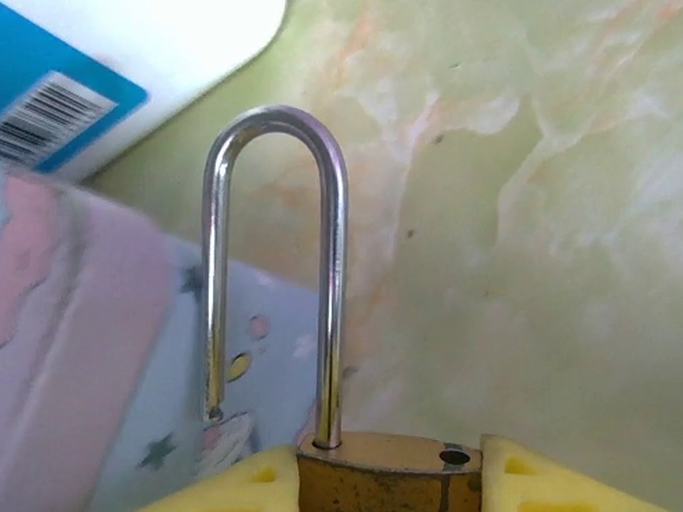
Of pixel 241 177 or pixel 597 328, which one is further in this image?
pixel 241 177

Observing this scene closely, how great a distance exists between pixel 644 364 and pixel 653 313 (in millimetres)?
10

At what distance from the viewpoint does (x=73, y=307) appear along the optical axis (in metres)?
0.078

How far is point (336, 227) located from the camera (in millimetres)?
86

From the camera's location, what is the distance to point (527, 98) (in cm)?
12.6

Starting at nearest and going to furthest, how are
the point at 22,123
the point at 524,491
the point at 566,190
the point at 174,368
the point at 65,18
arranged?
the point at 524,491
the point at 174,368
the point at 566,190
the point at 65,18
the point at 22,123

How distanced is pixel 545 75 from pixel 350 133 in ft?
0.173

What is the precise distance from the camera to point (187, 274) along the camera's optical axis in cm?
9.1

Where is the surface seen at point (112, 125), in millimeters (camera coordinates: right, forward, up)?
(-71, 172, 40)

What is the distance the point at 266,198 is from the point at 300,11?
0.204 ft

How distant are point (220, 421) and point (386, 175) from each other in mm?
73

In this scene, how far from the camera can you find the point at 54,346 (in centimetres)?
7.6

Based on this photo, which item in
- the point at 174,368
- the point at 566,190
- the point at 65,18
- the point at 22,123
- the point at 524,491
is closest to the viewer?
the point at 524,491

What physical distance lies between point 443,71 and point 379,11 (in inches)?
1.25

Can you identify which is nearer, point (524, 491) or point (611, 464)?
point (524, 491)

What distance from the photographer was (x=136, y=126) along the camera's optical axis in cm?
17.5

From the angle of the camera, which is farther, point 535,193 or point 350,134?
point 350,134

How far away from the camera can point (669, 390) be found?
0.315 feet

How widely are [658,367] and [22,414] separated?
10.6 cm

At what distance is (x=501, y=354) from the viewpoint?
11.4 centimetres

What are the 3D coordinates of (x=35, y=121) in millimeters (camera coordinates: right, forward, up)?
(-88, 162, 39)

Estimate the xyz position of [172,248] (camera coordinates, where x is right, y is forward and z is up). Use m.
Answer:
(-0.027, 0.089, 0.001)

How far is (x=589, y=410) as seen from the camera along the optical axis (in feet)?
0.335
